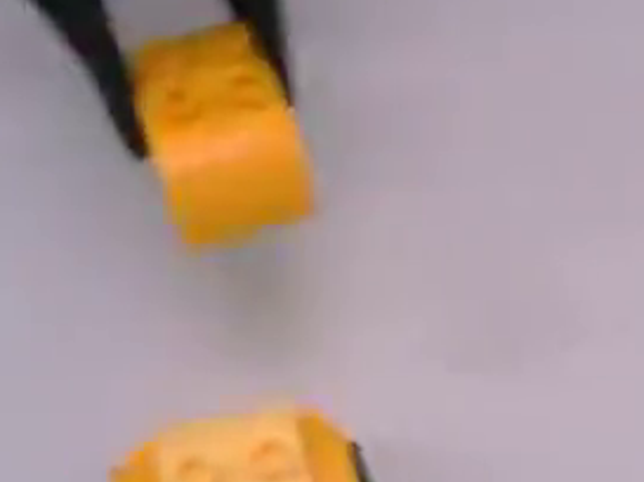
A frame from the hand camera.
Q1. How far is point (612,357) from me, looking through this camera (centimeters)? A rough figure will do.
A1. 27 cm

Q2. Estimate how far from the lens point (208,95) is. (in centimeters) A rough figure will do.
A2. 21 cm

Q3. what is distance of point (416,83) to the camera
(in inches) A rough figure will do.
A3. 14 in

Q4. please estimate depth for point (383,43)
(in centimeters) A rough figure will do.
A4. 36 cm

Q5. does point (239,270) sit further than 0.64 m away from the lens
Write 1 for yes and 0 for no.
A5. 0

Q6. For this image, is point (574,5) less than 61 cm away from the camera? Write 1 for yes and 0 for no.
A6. 1

